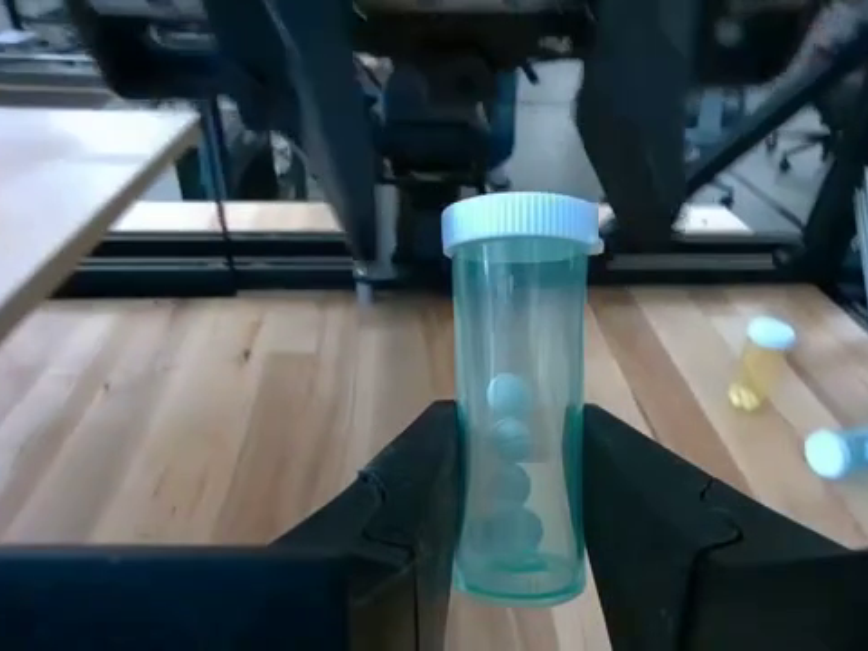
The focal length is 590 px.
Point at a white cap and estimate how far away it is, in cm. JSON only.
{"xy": [498, 216], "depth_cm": 9.6}
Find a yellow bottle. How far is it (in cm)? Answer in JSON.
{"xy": [771, 335], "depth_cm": 36.1}
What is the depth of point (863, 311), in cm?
50.4
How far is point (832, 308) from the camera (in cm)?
51.0
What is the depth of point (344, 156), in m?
0.108
